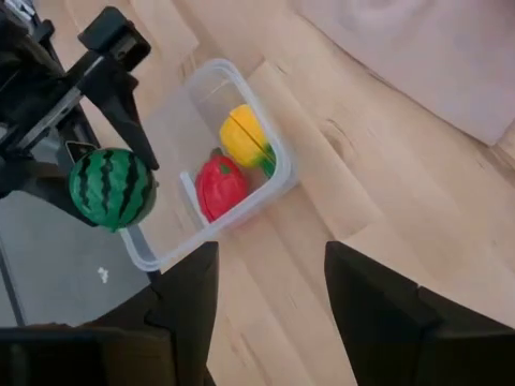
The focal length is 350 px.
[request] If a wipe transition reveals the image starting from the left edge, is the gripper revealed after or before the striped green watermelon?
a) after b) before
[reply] a)
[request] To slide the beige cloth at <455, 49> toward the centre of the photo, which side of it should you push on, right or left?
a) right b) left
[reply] a)
